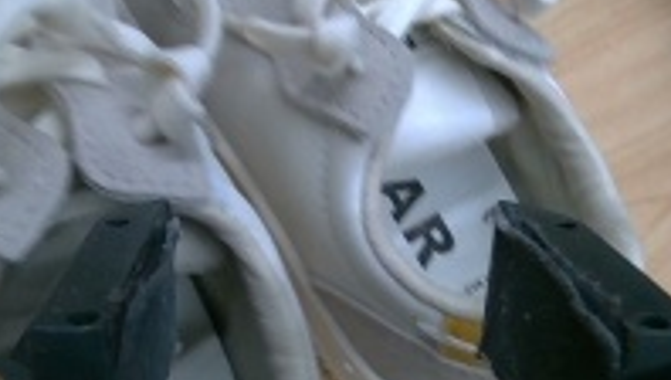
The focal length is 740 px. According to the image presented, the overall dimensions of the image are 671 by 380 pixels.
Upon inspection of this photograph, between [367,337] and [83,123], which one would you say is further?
[367,337]

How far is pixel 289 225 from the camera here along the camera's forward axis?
0.436ft

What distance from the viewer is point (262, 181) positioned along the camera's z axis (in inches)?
5.25

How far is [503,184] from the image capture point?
17.6cm

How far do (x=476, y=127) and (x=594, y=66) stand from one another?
10.6cm

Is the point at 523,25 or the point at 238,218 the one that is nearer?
the point at 238,218

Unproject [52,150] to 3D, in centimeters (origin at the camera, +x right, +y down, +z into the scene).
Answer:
(-3.8, -0.5, 9.7)

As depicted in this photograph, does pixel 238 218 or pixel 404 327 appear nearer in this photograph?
pixel 238 218

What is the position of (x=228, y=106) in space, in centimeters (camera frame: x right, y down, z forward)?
(-2.0, -1.5, 13.4)

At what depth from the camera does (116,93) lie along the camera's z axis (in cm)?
10.4

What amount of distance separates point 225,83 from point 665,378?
0.089 metres

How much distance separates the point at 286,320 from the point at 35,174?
4.3cm

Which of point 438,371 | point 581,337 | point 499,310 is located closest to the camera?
point 581,337

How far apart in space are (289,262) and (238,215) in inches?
1.13

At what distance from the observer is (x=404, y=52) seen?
0.125 metres

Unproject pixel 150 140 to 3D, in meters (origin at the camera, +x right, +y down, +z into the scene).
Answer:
(-0.026, -0.007, 0.102)

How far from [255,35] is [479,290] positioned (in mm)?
78

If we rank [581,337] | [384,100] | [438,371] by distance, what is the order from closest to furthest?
[581,337]
[384,100]
[438,371]

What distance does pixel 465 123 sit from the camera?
0.150 metres

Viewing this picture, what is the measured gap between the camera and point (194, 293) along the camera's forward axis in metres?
0.138

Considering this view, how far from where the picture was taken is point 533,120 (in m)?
0.156

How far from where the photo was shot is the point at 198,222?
0.107m
